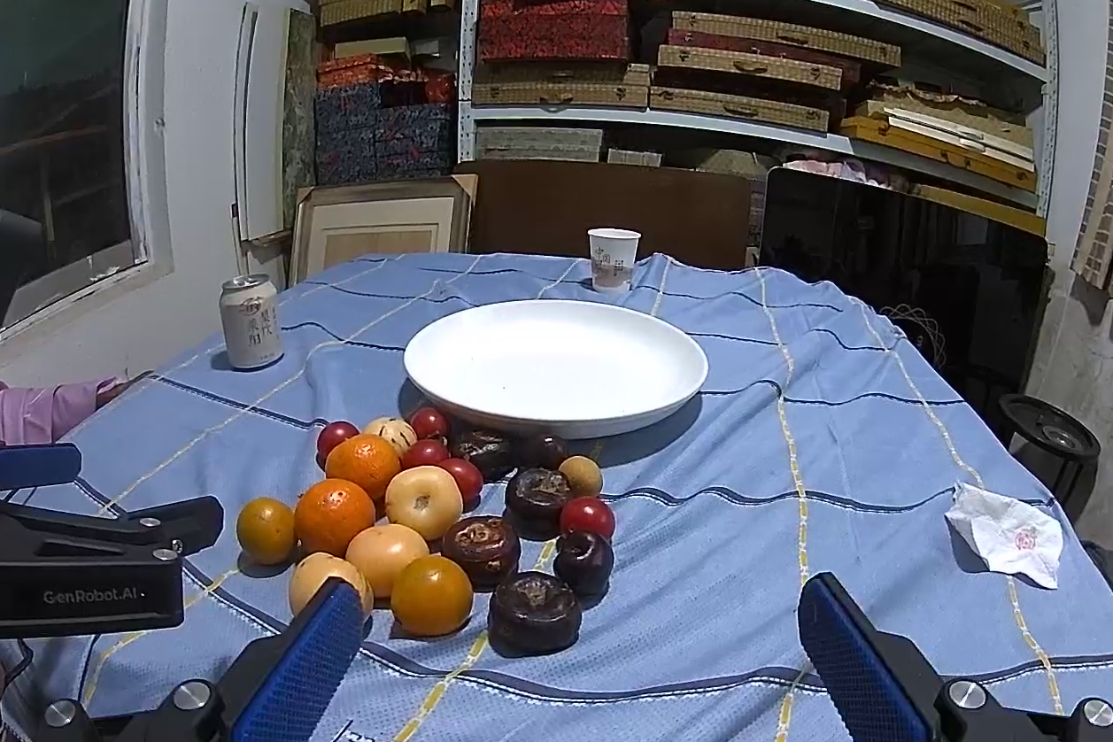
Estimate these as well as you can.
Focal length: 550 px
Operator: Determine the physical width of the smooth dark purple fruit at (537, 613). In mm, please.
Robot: Around 41mm.
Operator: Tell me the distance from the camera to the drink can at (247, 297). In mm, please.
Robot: Around 458mm.
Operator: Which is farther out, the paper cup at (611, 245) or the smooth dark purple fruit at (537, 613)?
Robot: The paper cup.
